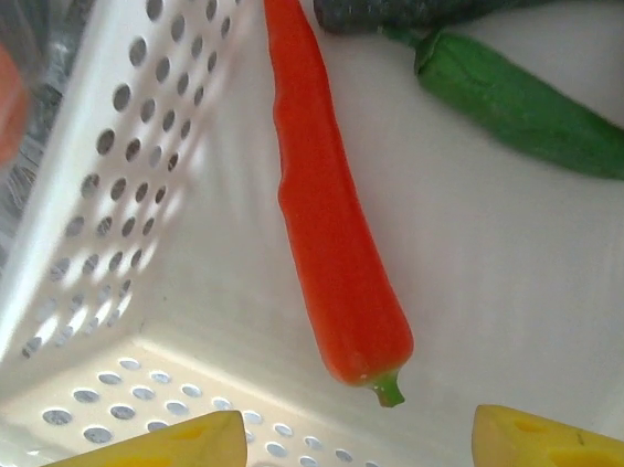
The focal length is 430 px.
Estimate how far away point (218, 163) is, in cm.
19.8
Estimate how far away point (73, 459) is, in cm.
7.0
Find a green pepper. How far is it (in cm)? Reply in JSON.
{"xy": [530, 116], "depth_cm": 17.4}
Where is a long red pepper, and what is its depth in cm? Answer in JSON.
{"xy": [331, 243], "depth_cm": 17.6}
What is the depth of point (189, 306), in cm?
20.7
